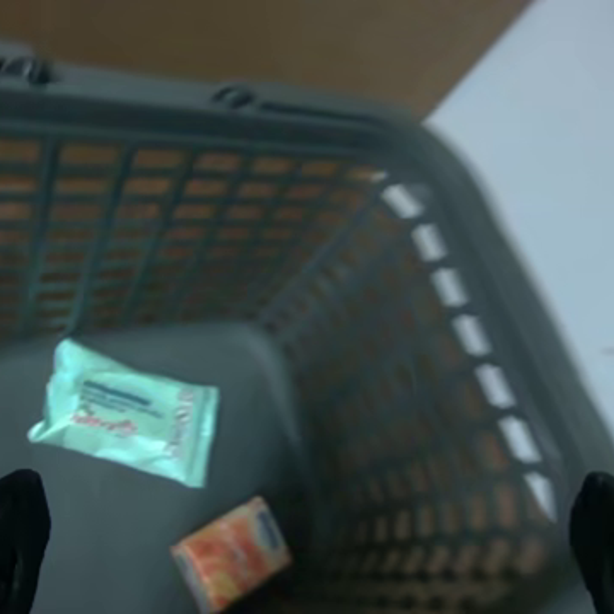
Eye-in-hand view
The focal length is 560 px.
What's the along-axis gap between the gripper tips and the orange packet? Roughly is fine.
About 21 cm

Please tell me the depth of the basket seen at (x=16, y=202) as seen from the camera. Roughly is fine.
About 28 cm

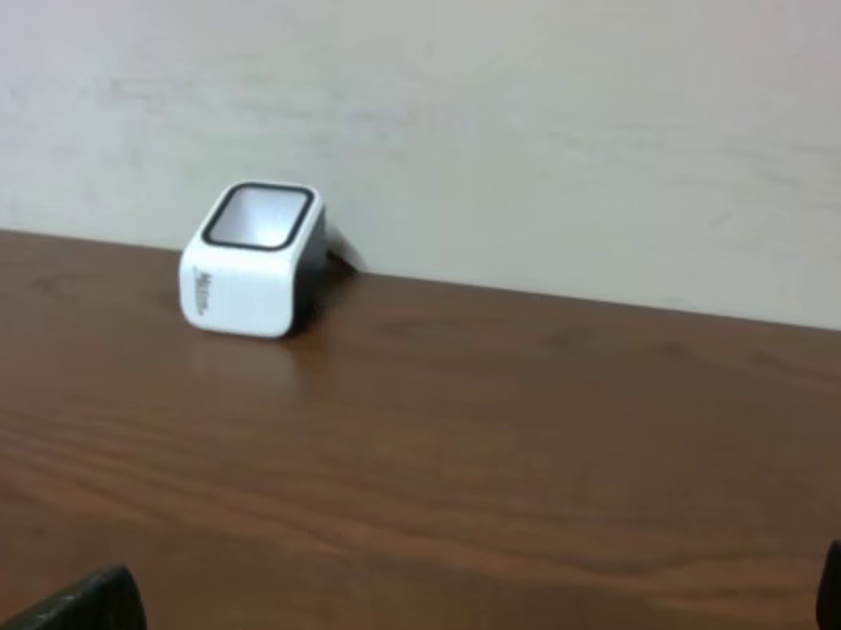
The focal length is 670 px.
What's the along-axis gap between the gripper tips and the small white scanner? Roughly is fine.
About 40 cm

